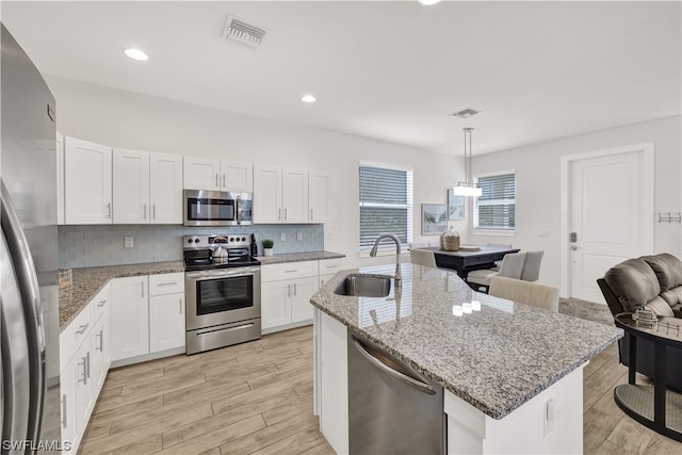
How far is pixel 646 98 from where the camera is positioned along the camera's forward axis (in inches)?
129

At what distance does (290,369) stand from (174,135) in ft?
9.26

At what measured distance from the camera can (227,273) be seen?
10.3 feet

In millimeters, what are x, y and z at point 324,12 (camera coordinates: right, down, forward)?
(-107, -1394, 1934)

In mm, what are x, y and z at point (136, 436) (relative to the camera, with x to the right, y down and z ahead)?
(-1283, 1313, 1878)

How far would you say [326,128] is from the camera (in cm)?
438

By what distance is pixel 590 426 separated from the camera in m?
1.95

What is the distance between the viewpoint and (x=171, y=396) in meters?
2.30

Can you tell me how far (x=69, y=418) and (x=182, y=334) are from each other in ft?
4.70

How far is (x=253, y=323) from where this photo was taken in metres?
3.32

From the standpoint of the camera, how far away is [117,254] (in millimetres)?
3084

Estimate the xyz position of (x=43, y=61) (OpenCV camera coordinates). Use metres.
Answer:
(-2.52, -1.41, 2.53)

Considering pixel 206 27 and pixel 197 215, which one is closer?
pixel 206 27

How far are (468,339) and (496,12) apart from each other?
6.68 feet

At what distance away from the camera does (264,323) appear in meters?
3.43

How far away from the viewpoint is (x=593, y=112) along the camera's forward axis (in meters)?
3.69

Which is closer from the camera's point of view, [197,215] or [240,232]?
[197,215]

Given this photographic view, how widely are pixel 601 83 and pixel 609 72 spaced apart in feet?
0.78

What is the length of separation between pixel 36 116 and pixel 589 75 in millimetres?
3823

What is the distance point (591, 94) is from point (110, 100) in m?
5.02

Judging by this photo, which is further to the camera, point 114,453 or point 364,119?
point 364,119

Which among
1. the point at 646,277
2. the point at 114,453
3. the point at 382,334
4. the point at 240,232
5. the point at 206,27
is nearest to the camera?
the point at 382,334

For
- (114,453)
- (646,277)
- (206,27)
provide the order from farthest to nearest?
(646,277), (206,27), (114,453)
